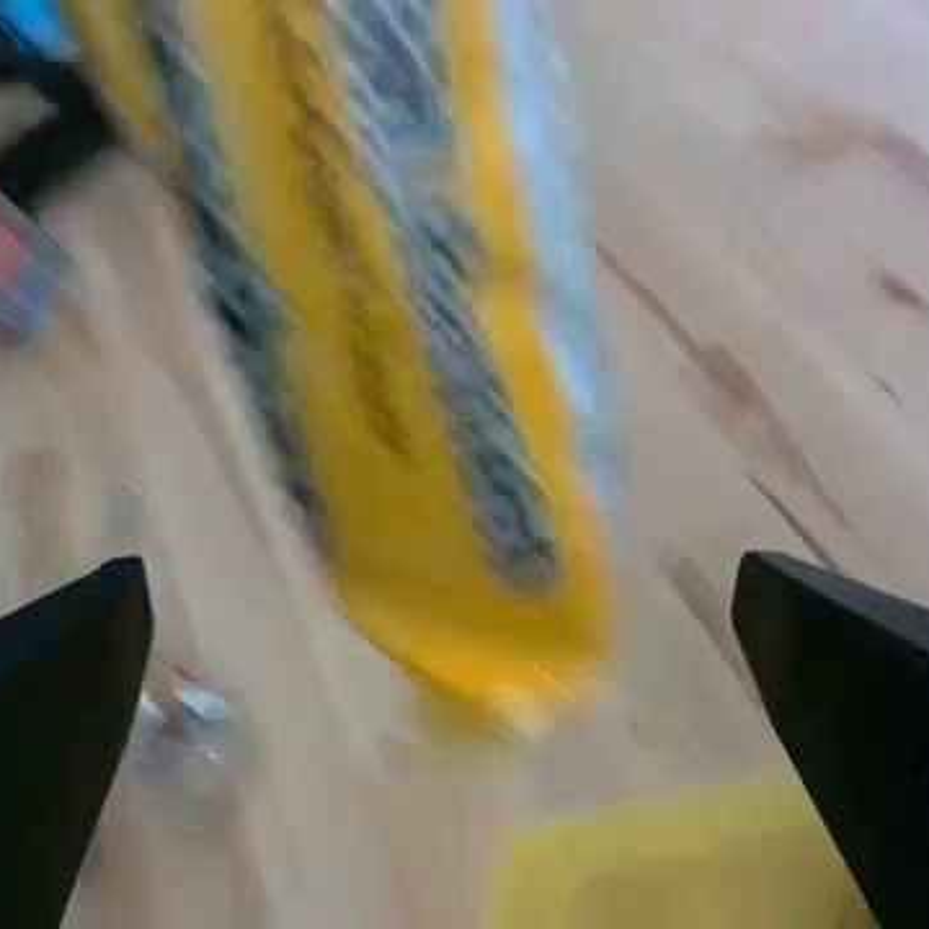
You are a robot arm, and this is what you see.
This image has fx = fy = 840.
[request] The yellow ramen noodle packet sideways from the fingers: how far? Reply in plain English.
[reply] Approximately 1.3 cm to the left.
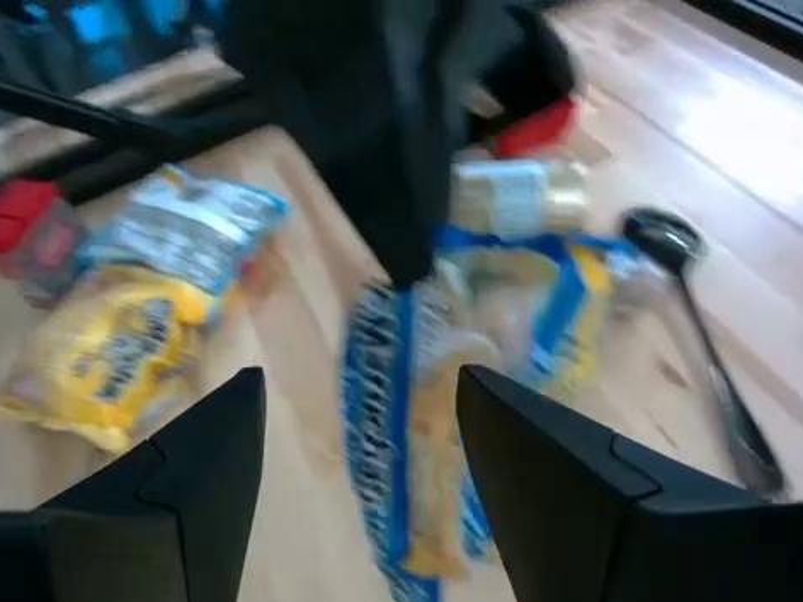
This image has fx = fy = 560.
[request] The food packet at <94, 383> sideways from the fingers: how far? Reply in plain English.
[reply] Approximately 15.0 cm to the left.
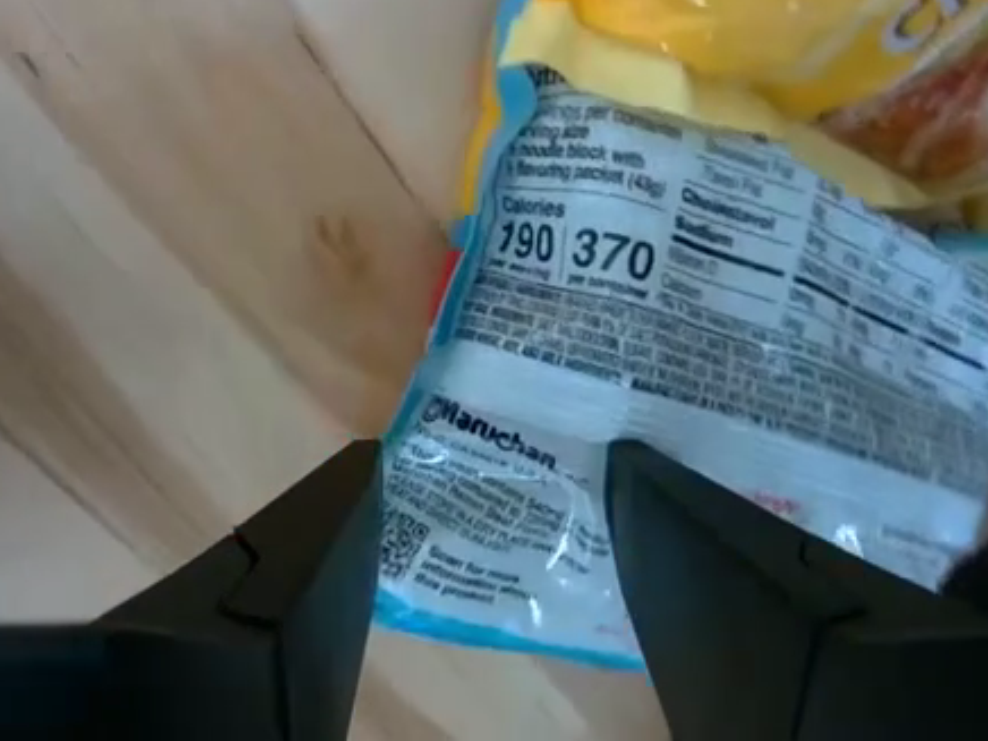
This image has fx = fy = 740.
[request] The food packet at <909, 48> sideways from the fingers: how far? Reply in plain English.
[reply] Approximately 5.9 cm to the right.
